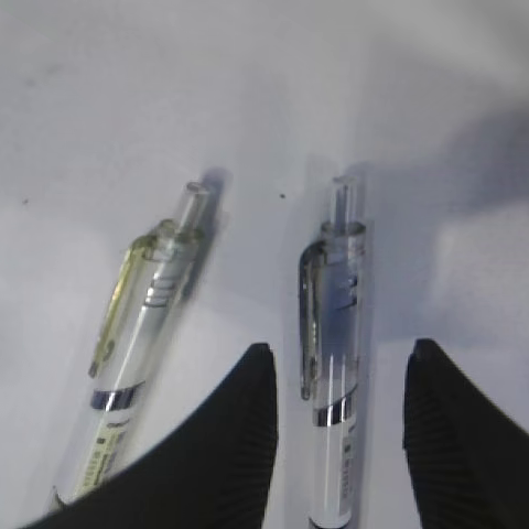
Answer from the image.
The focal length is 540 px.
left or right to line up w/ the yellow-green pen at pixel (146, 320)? Left
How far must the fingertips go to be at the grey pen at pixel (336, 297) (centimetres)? 1.5cm
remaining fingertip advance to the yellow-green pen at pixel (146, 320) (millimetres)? 13mm
